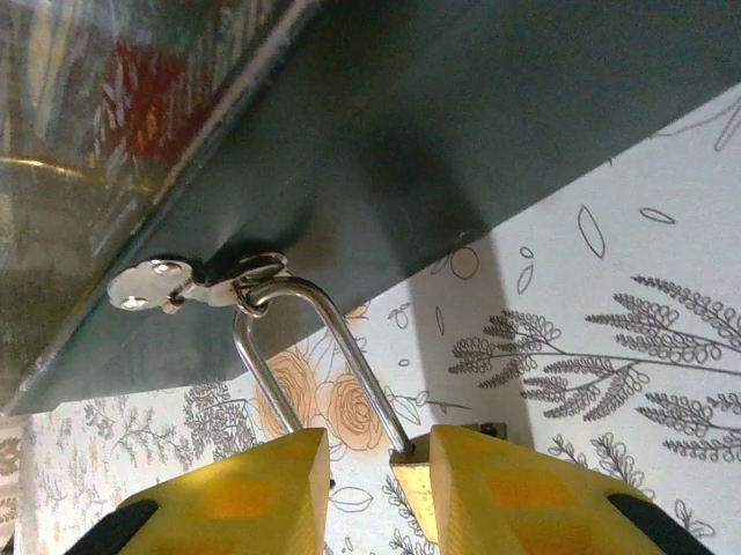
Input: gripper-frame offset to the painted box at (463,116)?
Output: Right by 1.3 centimeters, up by 6.5 centimeters and forward by 0.6 centimeters.
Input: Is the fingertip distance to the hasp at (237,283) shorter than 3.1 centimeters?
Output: No.
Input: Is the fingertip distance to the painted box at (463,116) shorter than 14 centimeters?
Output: Yes.
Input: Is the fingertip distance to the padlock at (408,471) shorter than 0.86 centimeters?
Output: No.
